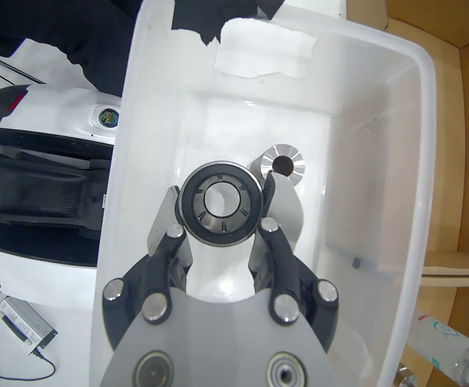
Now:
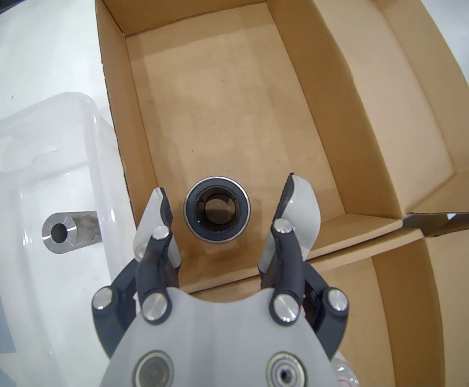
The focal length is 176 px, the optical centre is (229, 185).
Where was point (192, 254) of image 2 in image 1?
hidden
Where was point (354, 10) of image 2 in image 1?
out of view
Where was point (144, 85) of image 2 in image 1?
hidden
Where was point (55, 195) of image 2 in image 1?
[230, 119]
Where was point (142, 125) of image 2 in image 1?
hidden
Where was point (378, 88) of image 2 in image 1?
out of view
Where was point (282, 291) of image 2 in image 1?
on the gripper
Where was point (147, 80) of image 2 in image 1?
hidden
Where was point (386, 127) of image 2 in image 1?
out of view
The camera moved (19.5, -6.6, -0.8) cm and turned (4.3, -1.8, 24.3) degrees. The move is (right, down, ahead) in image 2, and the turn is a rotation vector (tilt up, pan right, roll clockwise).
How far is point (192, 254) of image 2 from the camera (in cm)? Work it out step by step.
Same point in image 1: hidden, so can't triangulate
Depth ≈ 19.6 cm
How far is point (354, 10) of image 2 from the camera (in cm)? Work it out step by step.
Same point in image 1: out of view, so can't triangulate
Depth ≈ 18.9 cm
